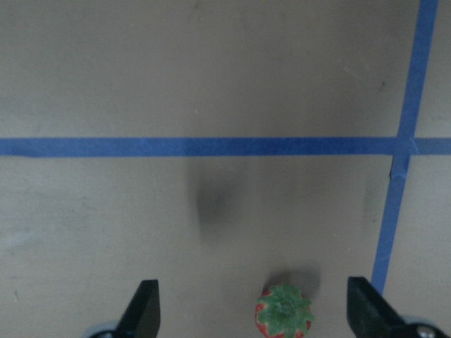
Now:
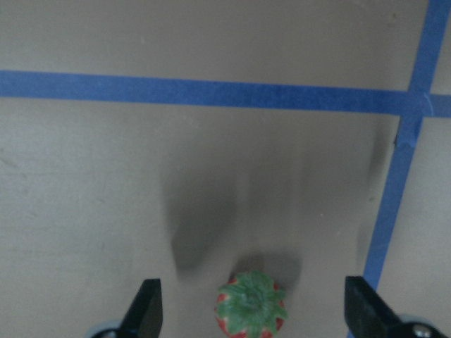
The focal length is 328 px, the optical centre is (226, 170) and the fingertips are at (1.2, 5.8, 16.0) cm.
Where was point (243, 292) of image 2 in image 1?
[278, 301]
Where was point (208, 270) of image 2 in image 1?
[246, 285]
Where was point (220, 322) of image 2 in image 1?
[260, 327]
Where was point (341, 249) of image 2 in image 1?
[352, 262]
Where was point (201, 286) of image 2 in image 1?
[239, 298]
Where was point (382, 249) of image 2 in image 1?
[385, 261]
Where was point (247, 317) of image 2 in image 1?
[284, 321]
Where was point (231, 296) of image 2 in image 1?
[269, 305]
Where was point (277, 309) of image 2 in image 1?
[306, 314]
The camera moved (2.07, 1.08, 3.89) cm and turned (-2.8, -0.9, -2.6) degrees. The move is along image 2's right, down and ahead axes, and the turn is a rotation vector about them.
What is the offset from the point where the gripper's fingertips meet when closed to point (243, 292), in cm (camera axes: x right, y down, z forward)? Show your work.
Match in image 1: (278, 301)
Lens distortion: small
Without the rotation = (278, 301) rotated by (2.8, 0.9, 2.6) degrees = (277, 285)
Shift in x = 277 − 243 = 34 px
Pixels from centre = 277 − 226 = 51 px
Depth = (focal length × move right − pixels from centre × move ahead) ÷ shift = (328 × 2.07 − 51 × 3.89) ÷ 34 = (678.96 − 198.39) ÷ 34 = 480.57 ÷ 34 = 14.1 cm
Right of the camera = (x − centre x) × depth ÷ focal length = (243 − 226) × 14.1 ÷ 328 = 0.7 cm
Down from the camera = (y − centre y) × depth ÷ focal length = (292 − 170) × 14.1 ÷ 328 = 5.2 cm
From the fingertips = (right, down, depth) − fingertips = (0.7, 5.2, 14.1) − (1.2, 5.8, 16.0) = (-0.5, -0.6, -1.9) cm
Would closing now pinch that exact spot? yes
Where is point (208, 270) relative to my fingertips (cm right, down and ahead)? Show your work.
Match in image 1: (246, 285)
Lens distortion: small
Without the rotation = (246, 285) rotated by (2.8, 0.9, 2.6) degrees = (246, 268)
Shift in x = 246 − 208 = 38 px
Pixels from centre = 246 − 226 = 20 px
Depth = (focal length × move right − pixels from centre × move ahead) ÷ shift = (328 × 2.07 − 20 × 3.89) ÷ 38 = (678.96 − 77.8) ÷ 38 = 601.16 ÷ 38 = 15.8 cm
Right of the camera = (x − centre x) × depth ÷ focal length = (208 − 226) × 15.8 ÷ 328 = -0.9 cm
Down from the camera = (y − centre y) × depth ÷ focal length = (270 − 170) × 15.8 ÷ 328 = 4.8 cm
From the fingertips = (right, down, depth) − fingertips = (-0.9, 4.8, 15.8) − (1.2, 5.8, 16.0) = (-2.1, -1.0, -0.2) cm
Would closing now pinch that exact spot? maybe
